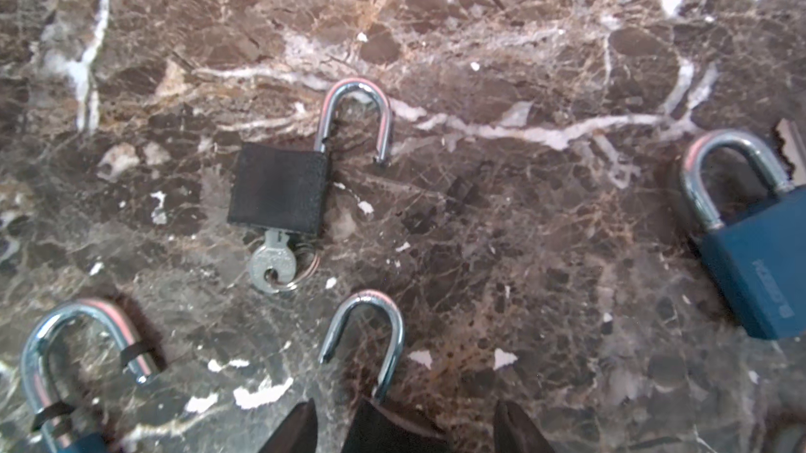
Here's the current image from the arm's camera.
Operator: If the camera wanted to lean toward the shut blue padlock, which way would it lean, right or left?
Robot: right
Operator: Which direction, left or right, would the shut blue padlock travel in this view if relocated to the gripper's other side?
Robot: left
